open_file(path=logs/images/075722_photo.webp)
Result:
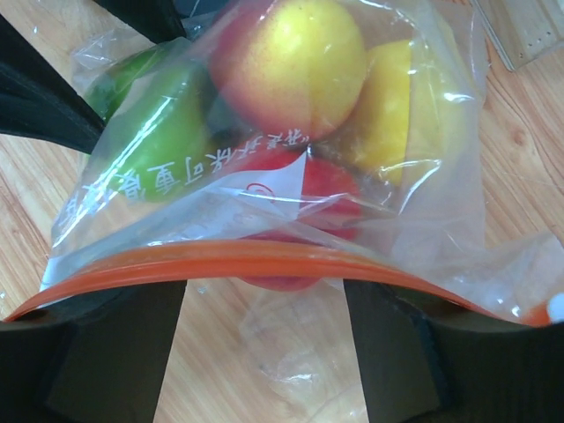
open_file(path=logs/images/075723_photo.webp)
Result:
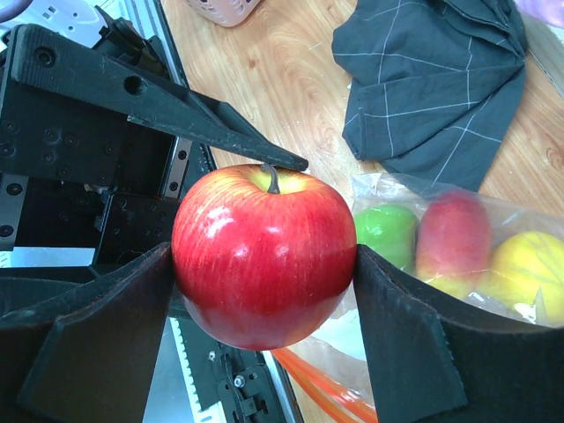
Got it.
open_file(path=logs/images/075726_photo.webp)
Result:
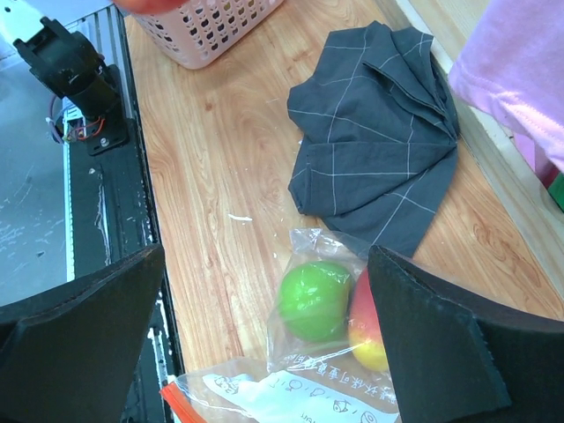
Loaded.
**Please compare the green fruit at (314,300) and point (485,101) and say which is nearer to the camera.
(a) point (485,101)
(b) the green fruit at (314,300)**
(a) point (485,101)

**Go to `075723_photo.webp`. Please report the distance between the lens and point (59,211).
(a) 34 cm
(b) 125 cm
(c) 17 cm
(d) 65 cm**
(c) 17 cm

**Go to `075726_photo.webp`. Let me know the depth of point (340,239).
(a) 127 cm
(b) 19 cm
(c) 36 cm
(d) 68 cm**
(c) 36 cm

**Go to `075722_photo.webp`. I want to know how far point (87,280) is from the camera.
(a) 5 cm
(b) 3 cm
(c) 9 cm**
(c) 9 cm

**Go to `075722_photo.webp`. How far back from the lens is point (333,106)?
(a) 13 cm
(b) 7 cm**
(a) 13 cm

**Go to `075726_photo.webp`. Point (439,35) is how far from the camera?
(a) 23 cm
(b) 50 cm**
(b) 50 cm

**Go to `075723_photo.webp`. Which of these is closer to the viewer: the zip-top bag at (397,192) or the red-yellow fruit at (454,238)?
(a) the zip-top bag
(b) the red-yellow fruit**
(b) the red-yellow fruit

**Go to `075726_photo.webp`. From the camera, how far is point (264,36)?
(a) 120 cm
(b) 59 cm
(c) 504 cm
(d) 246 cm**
(b) 59 cm

